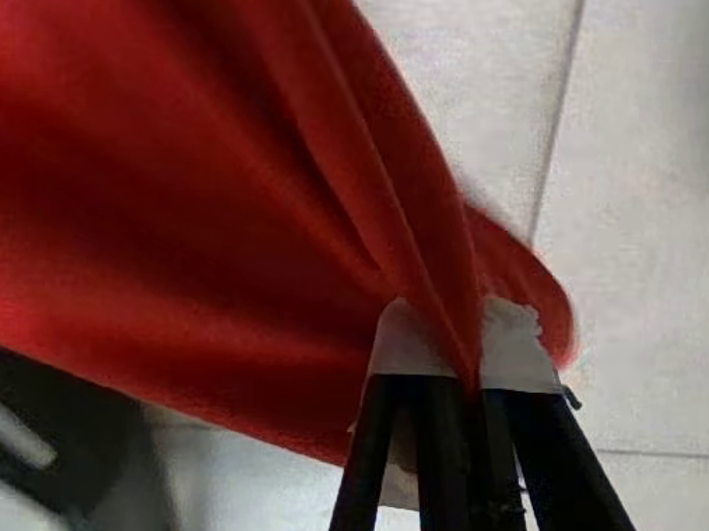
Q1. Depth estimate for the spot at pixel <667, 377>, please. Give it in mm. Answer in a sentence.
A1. Along the camera's viewing axis, the spot at pixel <667, 377> is 687 millimeters out.

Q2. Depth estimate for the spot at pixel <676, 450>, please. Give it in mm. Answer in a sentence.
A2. Along the camera's viewing axis, the spot at pixel <676, 450> is 720 millimeters out.

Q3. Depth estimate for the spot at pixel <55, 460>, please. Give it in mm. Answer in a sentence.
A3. Along the camera's viewing axis, the spot at pixel <55, 460> is 482 millimeters out.

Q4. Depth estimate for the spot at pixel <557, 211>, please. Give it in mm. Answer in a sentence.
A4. Along the camera's viewing axis, the spot at pixel <557, 211> is 615 millimeters out.

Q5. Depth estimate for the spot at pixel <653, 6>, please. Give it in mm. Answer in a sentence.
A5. Along the camera's viewing axis, the spot at pixel <653, 6> is 551 millimeters out.

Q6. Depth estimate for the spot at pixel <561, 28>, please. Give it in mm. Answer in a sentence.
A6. Along the camera's viewing axis, the spot at pixel <561, 28> is 557 millimeters out.

